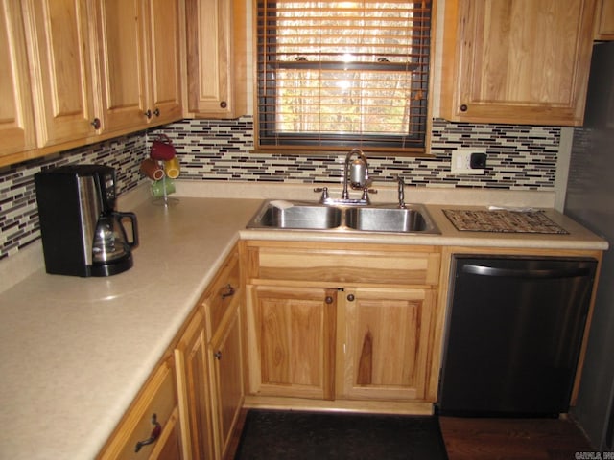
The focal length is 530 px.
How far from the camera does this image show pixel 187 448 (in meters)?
1.43

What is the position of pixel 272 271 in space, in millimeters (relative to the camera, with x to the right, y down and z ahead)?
(-141, 173, 2186)

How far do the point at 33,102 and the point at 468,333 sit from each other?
1.76 m

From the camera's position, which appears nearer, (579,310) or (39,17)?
(39,17)

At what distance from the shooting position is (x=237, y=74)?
2.43 metres

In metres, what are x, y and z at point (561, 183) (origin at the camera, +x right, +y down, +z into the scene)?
(1.23, -0.22, 2.53)

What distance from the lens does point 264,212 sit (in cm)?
243

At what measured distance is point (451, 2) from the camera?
227cm

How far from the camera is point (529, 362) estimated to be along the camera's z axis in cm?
218

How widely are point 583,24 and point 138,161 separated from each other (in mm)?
2035

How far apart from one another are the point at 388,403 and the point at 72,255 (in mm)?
1492

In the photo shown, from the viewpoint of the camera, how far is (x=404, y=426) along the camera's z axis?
7.48 feet

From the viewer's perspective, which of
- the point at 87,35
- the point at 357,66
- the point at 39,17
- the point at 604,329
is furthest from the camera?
the point at 357,66

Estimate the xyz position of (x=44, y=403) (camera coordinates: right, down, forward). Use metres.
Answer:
(-0.49, 0.33, 0.98)

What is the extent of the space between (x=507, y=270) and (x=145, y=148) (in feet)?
5.86

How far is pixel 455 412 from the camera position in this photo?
2316 millimetres

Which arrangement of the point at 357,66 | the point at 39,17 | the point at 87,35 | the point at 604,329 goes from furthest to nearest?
the point at 357,66
the point at 604,329
the point at 87,35
the point at 39,17

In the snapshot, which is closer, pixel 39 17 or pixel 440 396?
pixel 39 17

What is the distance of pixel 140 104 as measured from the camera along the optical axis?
181cm

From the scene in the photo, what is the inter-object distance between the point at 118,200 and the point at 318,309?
98 cm

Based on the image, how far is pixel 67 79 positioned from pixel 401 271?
141 cm

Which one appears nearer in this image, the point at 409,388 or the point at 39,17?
the point at 39,17

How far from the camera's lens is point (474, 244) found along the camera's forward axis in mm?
2090
